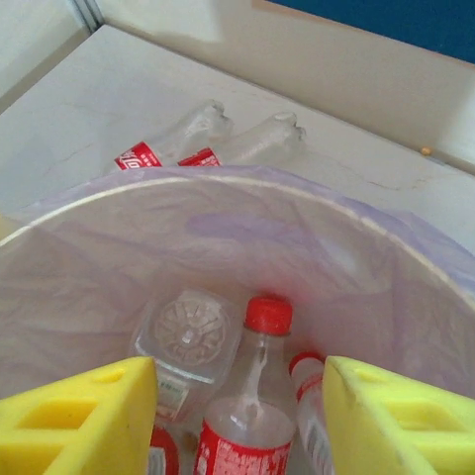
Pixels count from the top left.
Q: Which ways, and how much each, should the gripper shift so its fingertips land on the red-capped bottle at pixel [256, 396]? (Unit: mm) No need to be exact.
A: 12 millimeters right, 130 millimeters down and 108 millimeters forward
